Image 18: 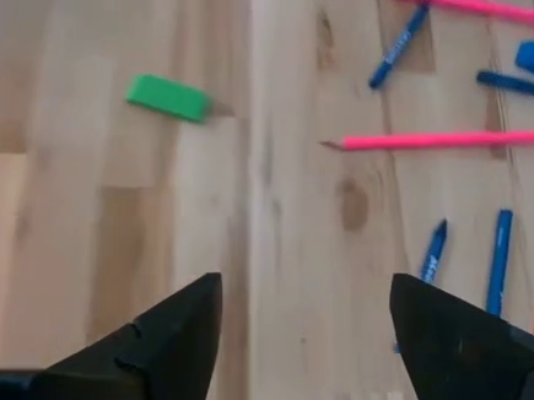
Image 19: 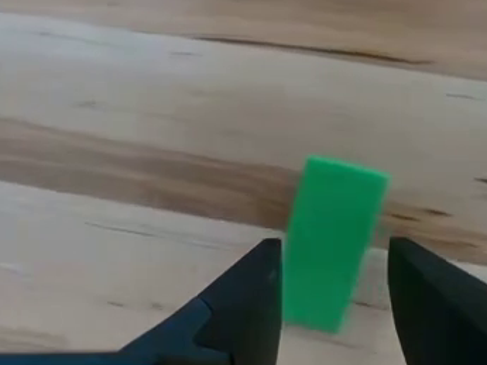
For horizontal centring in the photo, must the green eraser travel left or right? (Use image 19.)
left
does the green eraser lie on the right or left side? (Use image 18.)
left
